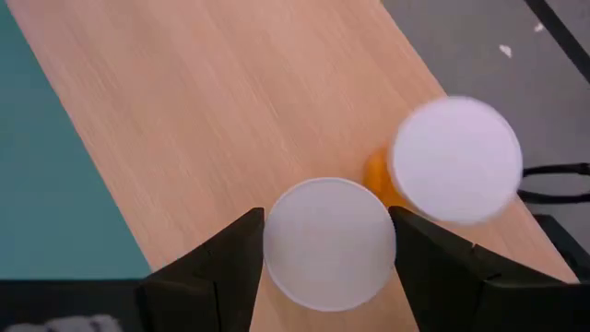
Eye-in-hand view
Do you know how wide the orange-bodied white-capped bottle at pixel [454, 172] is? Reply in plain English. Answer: Width-wise, the orange-bodied white-capped bottle at pixel [454, 172] comes in at 42 mm.
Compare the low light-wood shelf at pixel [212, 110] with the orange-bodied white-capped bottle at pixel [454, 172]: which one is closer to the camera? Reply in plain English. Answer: When the low light-wood shelf at pixel [212, 110] and the orange-bodied white-capped bottle at pixel [454, 172] are compared by distance to the camera, the closer is the orange-bodied white-capped bottle.
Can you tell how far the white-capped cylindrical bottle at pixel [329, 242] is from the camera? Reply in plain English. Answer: The distance from the camera to the white-capped cylindrical bottle at pixel [329, 242] is 95 mm.
